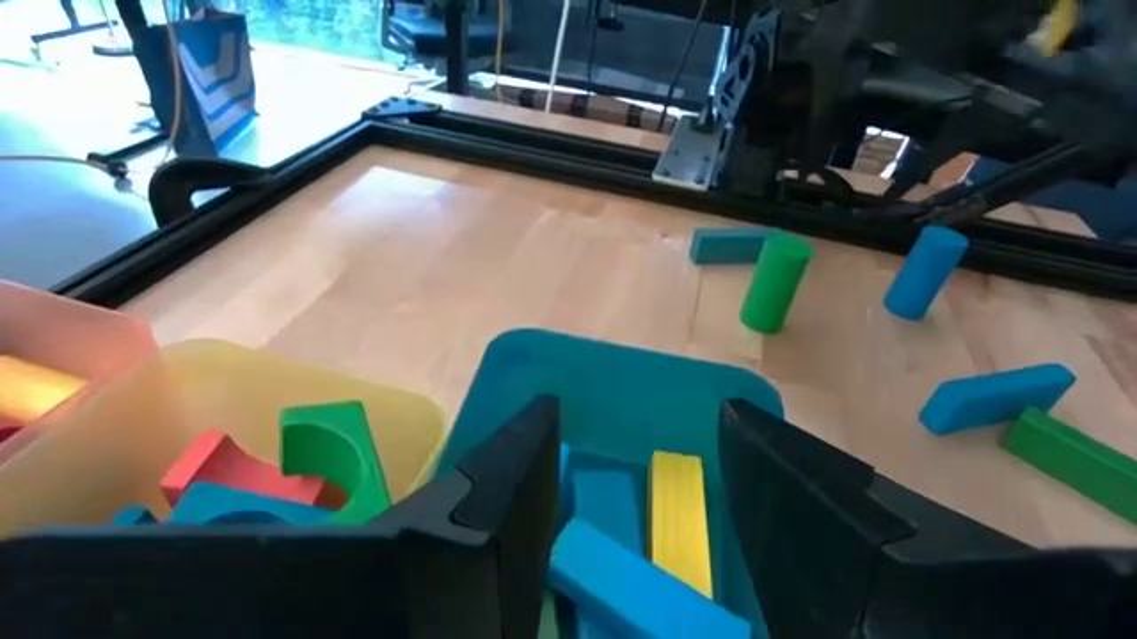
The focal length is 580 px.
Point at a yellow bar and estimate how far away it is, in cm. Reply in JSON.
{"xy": [677, 515], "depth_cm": 24.9}
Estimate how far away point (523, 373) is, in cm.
26.3
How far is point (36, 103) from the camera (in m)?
2.64
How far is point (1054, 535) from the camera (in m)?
0.28
